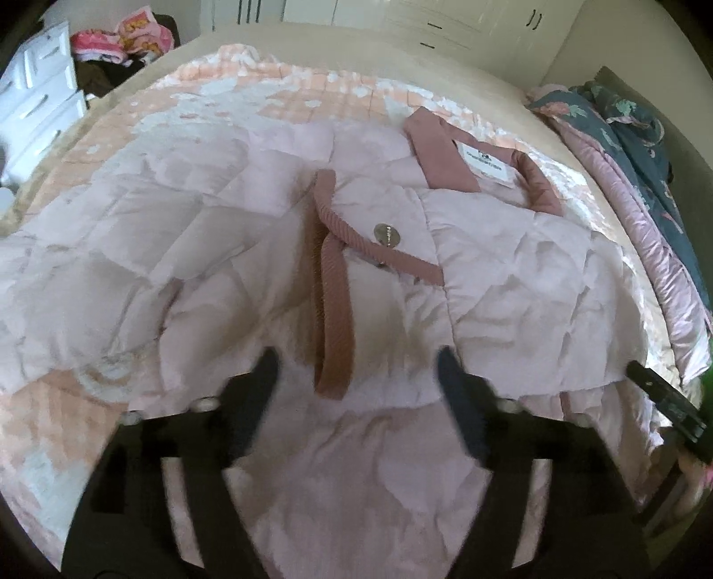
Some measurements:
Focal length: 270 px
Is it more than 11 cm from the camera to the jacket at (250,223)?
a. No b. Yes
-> b.
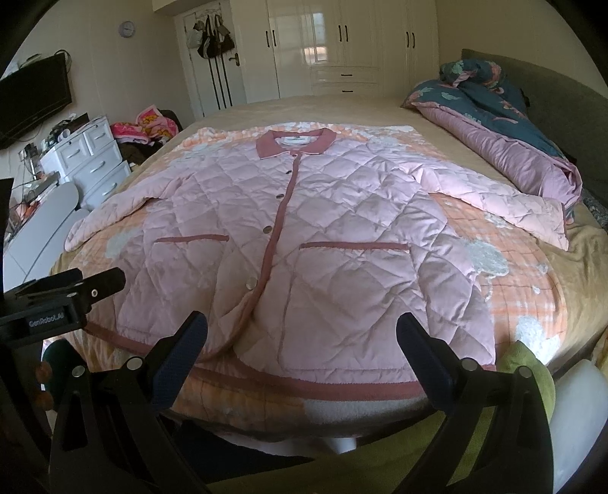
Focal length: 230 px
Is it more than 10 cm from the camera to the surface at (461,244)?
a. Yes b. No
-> a.
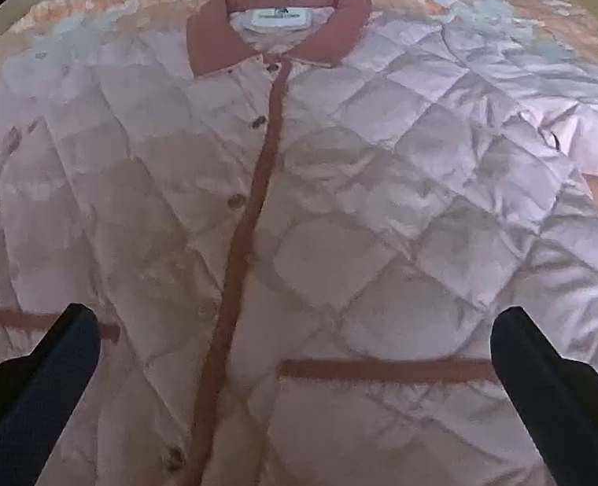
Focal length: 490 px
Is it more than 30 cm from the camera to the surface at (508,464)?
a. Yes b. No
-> b.
